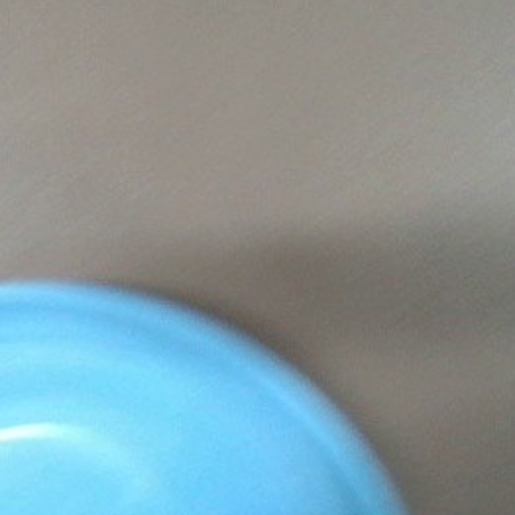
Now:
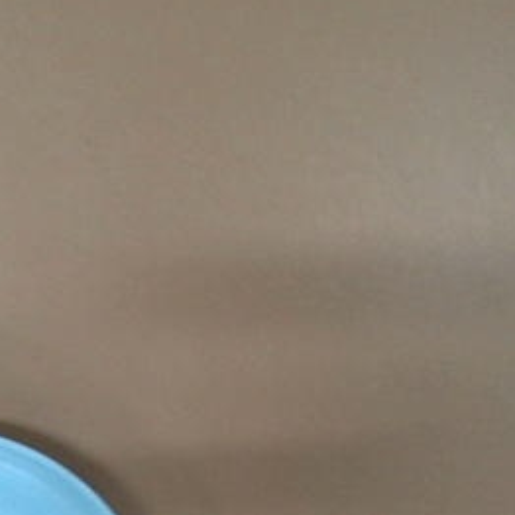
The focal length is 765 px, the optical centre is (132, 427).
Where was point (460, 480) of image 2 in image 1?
out of view
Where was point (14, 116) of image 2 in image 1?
out of view
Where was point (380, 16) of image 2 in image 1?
out of view
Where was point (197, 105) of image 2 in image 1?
out of view
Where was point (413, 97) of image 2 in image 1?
out of view
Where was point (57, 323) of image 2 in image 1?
[191, 96]
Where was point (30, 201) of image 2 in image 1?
out of view
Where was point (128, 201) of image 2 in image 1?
out of view
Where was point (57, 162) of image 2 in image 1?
out of view
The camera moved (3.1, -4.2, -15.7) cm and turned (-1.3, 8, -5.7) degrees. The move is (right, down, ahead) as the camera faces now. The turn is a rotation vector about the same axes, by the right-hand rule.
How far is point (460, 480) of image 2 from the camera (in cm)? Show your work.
In image 1: out of view, so can't triangulate
Depth: about 38.2 cm
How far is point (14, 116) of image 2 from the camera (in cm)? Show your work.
In image 1: out of view, so can't triangulate
Depth: about 33.3 cm
